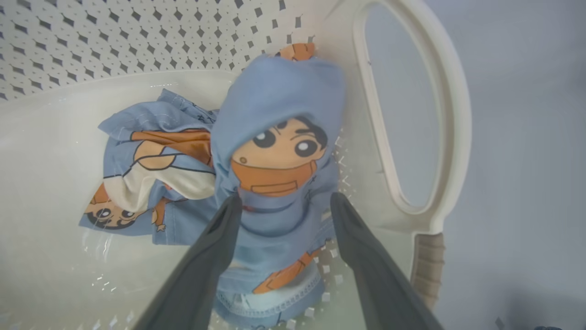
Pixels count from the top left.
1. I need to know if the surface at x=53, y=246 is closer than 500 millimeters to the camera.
Yes
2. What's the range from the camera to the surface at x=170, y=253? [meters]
~0.209 meters
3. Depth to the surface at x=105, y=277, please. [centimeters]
~19.5 centimeters
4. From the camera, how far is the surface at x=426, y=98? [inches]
~12.2 inches
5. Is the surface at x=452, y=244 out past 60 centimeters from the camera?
No
